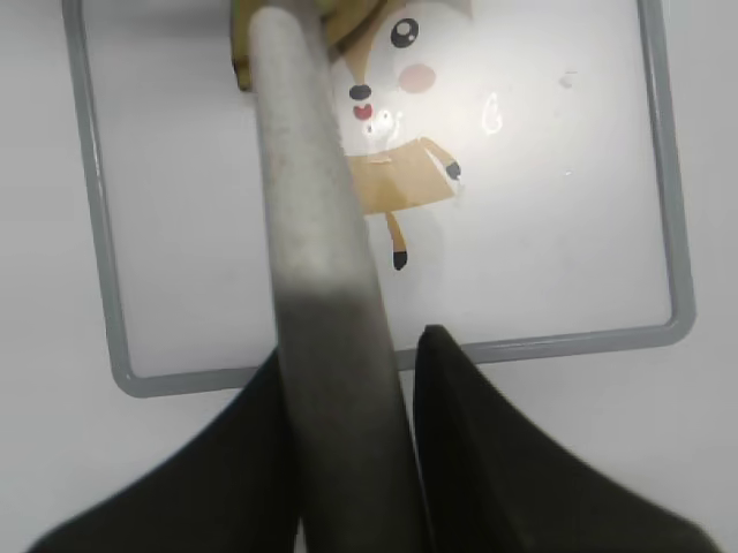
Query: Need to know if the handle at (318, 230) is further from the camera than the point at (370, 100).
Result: Nope
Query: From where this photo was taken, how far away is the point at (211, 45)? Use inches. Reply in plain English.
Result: Looking through the camera, the point at (211, 45) is about 8.8 inches away.
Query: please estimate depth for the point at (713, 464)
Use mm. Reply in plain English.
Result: The point at (713, 464) is at a depth of 216 millimeters.
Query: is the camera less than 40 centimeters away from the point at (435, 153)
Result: Yep
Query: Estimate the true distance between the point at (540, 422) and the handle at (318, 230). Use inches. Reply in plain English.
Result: The segment joining the point at (540, 422) and the handle at (318, 230) has a length of 6.6 inches.
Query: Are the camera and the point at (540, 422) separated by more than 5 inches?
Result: Yep
